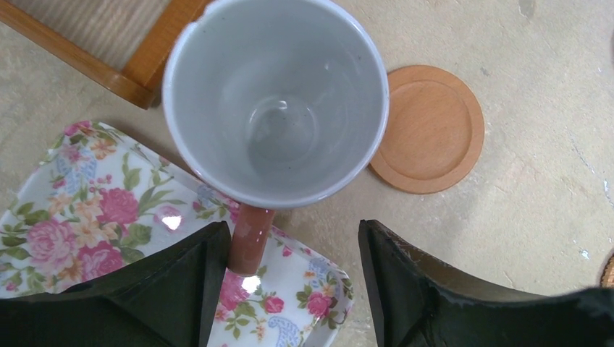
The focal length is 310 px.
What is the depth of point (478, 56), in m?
0.224
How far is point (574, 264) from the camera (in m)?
0.231
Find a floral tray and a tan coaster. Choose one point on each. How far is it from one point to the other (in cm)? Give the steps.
Floral tray: pixel (109, 204), depth ≈ 20.3 cm
Tan coaster: pixel (427, 155), depth ≈ 21.6 cm
Gap in the image plane ≈ 21.6 cm
Depth gap = 21.6 - 20.3 = 1.3 cm
Straight-line distance = √(gap in the image plane² + depth gap²) = √(21.6² + 1.3²) = 21.6 cm
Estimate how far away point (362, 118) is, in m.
0.119
